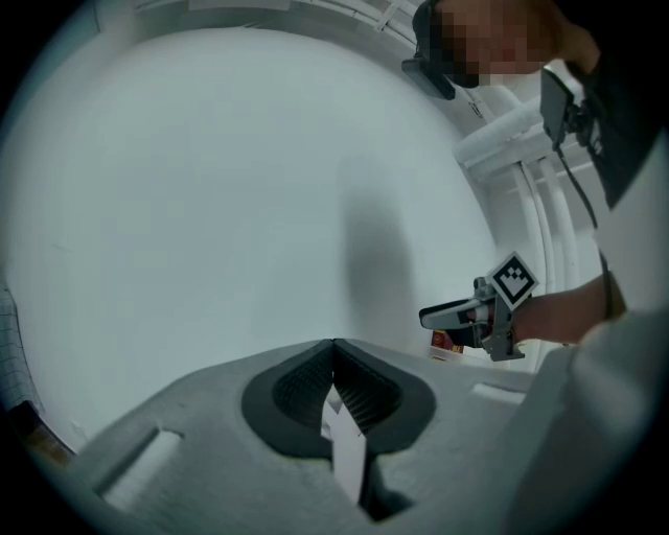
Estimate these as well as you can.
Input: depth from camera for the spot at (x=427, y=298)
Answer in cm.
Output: Roughly 47 centimetres from the viewpoint.
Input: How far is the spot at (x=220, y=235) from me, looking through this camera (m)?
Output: That's 0.26 metres.
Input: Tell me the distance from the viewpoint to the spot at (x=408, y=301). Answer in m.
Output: About 0.44 metres.
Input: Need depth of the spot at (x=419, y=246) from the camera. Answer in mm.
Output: 476 millimetres or so.
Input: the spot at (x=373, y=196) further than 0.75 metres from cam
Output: no
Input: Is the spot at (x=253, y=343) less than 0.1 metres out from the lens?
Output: no
